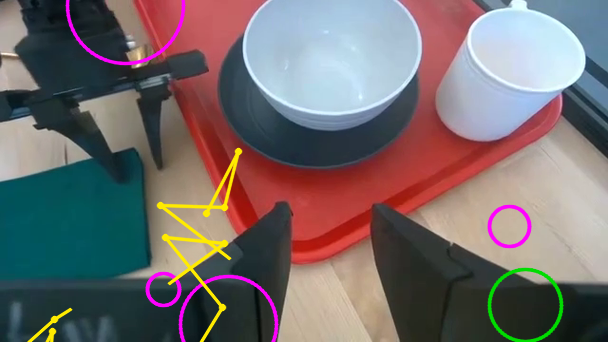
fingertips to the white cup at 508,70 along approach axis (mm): 180
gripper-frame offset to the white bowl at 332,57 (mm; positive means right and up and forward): (+22, +53, +248)
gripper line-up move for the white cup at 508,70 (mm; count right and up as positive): (+167, +44)
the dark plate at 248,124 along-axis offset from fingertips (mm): 198
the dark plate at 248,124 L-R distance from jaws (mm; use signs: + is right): -62
